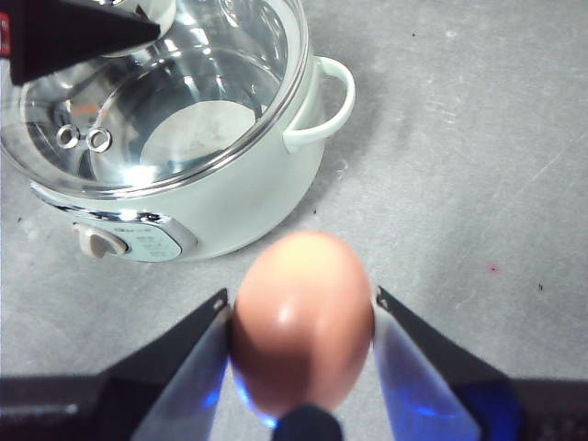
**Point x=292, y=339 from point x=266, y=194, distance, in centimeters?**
Measured point to point, point x=292, y=339 and point x=266, y=194 are 21.2 centimeters apart.

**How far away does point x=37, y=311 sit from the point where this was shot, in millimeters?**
Point x=37, y=311 is at a depth of 377 millimeters.

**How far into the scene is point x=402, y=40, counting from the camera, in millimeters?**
Looking through the camera, point x=402, y=40 is about 463 millimeters away.

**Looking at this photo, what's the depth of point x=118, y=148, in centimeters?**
Point x=118, y=148 lies at roughly 40.0 centimeters from the camera.

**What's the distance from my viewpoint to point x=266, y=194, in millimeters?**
Point x=266, y=194 appears at a camera distance of 309 millimeters.

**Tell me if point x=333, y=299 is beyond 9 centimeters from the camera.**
Yes.

